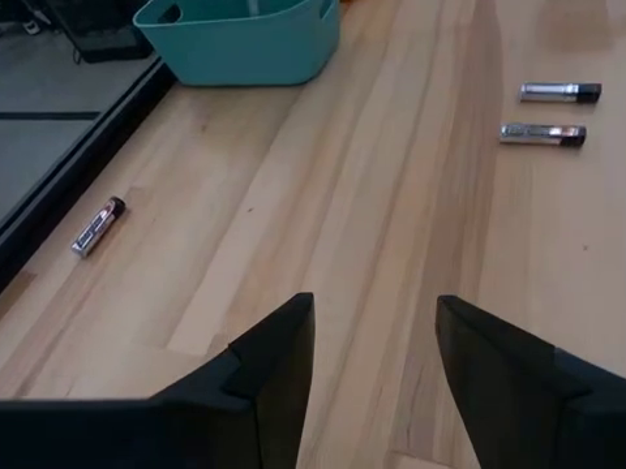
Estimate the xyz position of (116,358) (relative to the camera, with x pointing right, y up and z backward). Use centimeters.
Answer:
(-9.7, -6.2, -21.4)

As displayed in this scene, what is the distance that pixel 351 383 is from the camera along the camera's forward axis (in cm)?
17.5

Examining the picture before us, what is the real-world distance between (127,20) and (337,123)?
2.540 m

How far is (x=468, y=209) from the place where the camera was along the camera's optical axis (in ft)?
0.705

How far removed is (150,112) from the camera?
0.362 m

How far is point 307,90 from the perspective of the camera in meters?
0.324

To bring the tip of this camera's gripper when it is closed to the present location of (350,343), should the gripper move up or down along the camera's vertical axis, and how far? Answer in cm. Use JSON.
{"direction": "down", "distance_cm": 2.8}

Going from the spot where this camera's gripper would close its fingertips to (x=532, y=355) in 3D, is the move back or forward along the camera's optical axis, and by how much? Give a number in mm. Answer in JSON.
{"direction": "back", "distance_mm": 39}

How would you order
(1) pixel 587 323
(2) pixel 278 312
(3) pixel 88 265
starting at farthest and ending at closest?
(3) pixel 88 265 → (1) pixel 587 323 → (2) pixel 278 312

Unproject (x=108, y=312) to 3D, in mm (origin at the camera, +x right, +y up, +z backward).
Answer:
(-111, -42, -235)

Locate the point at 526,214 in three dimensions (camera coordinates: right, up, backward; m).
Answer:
(0.106, 0.010, -0.204)

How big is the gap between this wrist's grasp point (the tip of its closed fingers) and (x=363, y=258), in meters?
0.105

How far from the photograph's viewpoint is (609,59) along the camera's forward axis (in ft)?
0.854

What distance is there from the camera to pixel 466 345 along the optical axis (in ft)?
0.280

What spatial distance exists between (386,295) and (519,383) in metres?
0.131

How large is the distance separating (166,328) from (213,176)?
0.111 metres

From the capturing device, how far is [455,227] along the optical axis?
0.210 meters

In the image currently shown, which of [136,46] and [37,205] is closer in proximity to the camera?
[37,205]

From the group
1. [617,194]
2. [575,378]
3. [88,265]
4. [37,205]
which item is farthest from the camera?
[37,205]

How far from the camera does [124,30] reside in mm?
2404

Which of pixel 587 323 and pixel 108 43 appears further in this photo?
pixel 108 43

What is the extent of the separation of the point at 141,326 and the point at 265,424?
182 millimetres

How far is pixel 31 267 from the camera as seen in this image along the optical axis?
27.4cm

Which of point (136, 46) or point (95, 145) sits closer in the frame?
point (95, 145)

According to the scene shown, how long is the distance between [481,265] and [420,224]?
3.8cm

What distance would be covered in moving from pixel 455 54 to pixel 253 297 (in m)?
0.231

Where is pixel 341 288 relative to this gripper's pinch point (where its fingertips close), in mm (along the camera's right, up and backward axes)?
(-2, -6, -97)
